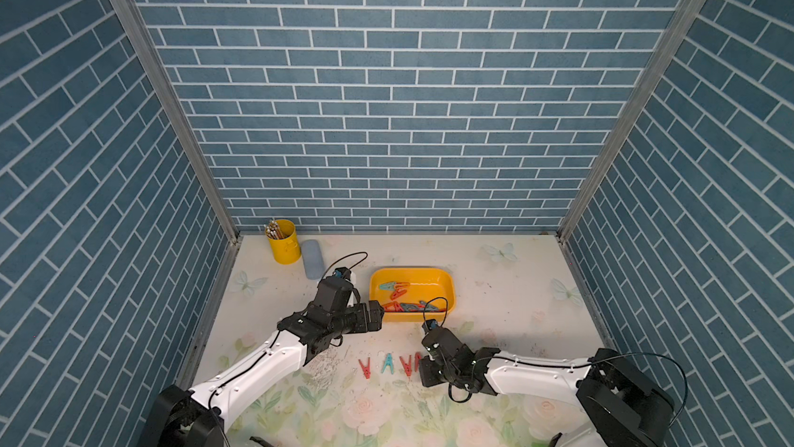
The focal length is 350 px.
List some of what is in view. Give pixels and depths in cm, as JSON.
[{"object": "blue-grey fabric case", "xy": [314, 260], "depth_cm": 112.5}, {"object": "pens in cup", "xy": [272, 230], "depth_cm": 100.0}, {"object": "yellow pen cup", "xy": [286, 249], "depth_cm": 107.7}]
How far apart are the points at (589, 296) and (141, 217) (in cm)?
128.2
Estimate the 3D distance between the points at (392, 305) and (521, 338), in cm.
37.6
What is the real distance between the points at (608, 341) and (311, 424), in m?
0.88
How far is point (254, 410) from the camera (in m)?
0.85
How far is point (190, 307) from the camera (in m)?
1.00
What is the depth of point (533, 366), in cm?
56.2
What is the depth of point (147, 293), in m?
0.82
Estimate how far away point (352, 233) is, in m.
1.27
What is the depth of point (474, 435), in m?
0.82
